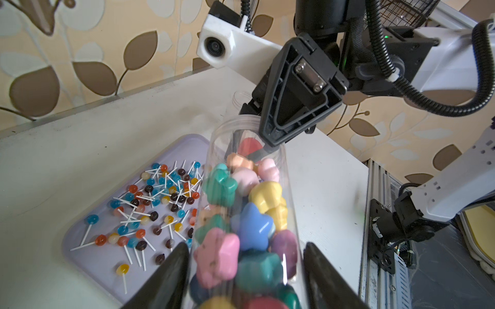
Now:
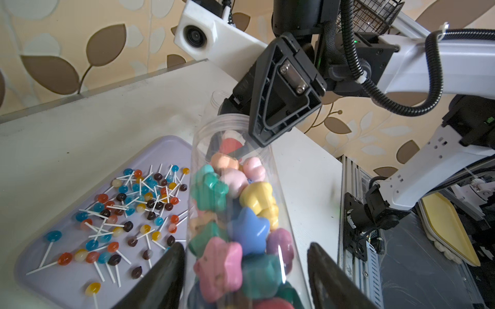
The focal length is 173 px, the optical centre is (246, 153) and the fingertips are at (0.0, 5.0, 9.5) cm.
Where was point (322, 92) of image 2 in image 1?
[343, 90]
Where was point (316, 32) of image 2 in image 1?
[342, 30]
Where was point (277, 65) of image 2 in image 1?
[292, 64]
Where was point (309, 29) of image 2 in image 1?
[334, 27]
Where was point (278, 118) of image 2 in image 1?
[293, 118]
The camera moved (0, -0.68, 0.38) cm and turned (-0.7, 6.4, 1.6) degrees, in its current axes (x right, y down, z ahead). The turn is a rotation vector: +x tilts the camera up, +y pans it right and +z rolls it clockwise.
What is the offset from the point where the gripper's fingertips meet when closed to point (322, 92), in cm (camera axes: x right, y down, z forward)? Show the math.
In image 1: (343, 90)
Lens distortion: small
Without the rotation = (343, 90) rotated by (0.7, -6.4, -1.6) degrees = (318, 89)
Disparity in x = 318 − 322 = -4 px, too small to triangulate
Depth by eye ≈ 16.2 cm
Right of the camera ≈ 7.1 cm
Down from the camera ≈ -5.4 cm
From the fingertips = (right, down, depth) − fingertips = (7.1, -5.4, 16.2) − (0.0, 5.0, 9.5) = (7.1, -10.4, 6.7) cm
Between the fingers? no
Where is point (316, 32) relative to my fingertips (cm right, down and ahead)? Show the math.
In image 1: (342, 30)
Lens distortion: small
Without the rotation = (342, 30) rotated by (0.7, -6.4, -1.6) degrees = (316, 31)
Disparity in y = 31 − 32 = -1 px, too small to triangulate
Depth by eye ≈ 16.7 cm
Right of the camera ≈ 6.7 cm
Down from the camera ≈ -11.0 cm
From the fingertips = (right, down, depth) − fingertips = (6.7, -11.0, 16.7) − (0.0, 5.0, 9.5) = (6.7, -16.0, 7.2) cm
Between the fingers? no
